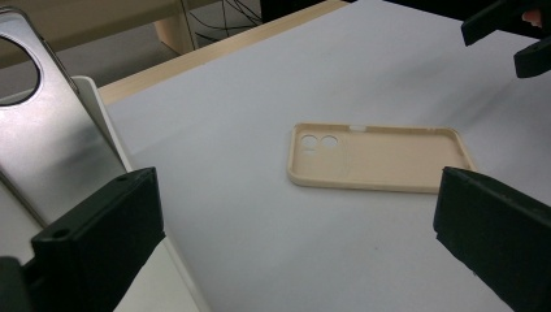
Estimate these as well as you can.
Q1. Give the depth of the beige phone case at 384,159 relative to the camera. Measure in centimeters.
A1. Maybe 28.0 centimeters.

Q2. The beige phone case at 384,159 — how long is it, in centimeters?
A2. Roughly 17.6 centimeters at its longest.

